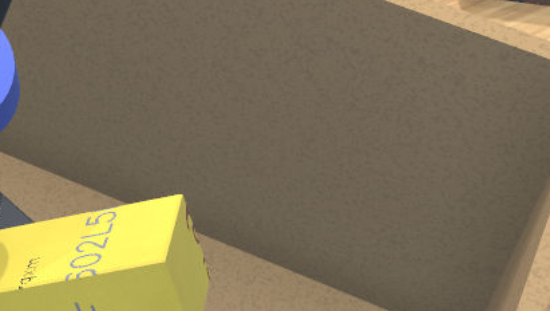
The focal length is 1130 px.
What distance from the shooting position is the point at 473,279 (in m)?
0.521

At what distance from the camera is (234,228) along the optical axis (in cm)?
57.6

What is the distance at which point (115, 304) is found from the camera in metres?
0.363

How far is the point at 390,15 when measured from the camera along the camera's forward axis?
409 mm

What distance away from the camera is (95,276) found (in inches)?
14.12

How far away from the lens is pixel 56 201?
60.1cm

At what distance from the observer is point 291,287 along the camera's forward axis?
58.1cm

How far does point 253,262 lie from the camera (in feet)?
1.928
